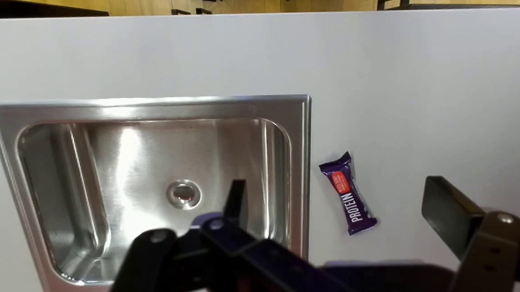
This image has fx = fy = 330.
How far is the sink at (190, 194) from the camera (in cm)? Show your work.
Actual span ≈ 49.2 cm
Edge pixels: (14, 202), (309, 190)
Span in the image = √((309 − 14)² + (202 − 190)²) = 295 px
Depth = focal length × actual span / span in the image = 330 × 49.2 / 295 = 55.0 cm
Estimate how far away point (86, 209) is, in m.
0.651
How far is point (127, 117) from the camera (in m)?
0.493
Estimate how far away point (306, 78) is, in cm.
47.8
